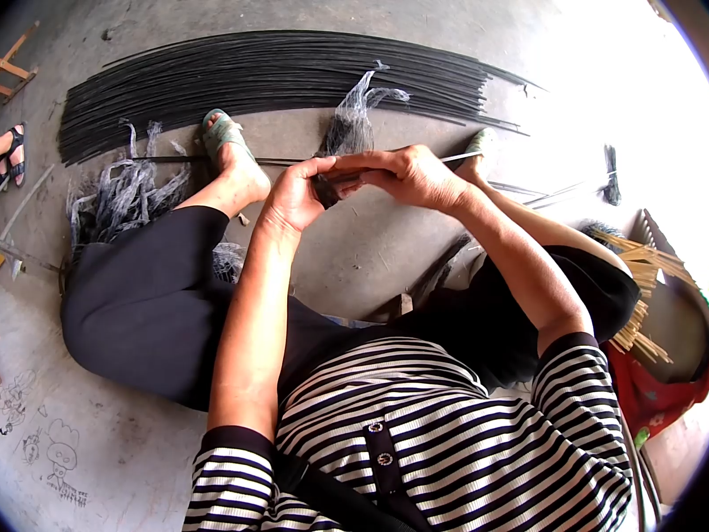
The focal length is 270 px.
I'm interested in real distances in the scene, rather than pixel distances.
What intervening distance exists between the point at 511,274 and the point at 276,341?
290 mm

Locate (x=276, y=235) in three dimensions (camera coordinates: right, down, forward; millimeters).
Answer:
(-94, -37, 319)

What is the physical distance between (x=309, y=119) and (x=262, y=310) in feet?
1.352

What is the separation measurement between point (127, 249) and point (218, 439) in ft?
0.846

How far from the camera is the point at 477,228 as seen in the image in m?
0.291

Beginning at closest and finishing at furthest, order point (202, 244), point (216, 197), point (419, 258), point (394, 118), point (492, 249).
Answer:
point (492, 249) < point (202, 244) < point (216, 197) < point (394, 118) < point (419, 258)

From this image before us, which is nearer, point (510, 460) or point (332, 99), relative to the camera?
point (510, 460)

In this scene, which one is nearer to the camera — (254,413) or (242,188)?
(254,413)

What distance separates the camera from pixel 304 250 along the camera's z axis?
0.628 meters

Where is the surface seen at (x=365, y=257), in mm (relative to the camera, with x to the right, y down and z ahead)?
(26, -20, 646)

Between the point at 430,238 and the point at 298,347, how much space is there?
425 millimetres

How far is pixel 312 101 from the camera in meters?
0.491

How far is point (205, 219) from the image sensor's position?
1.230 ft

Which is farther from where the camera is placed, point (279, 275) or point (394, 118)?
point (394, 118)

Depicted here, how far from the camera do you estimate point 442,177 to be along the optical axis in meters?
0.291

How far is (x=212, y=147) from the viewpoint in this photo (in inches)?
18.33

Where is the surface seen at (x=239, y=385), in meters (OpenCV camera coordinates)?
(-0.121, 0.128, 0.254)

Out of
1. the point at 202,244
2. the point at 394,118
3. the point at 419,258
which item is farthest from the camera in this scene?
the point at 419,258

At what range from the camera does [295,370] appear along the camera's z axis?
1.111ft

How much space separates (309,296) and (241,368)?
1.353ft

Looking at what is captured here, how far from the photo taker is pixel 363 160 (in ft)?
0.957

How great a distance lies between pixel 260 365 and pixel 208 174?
0.433 m

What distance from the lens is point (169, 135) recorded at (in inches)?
18.37
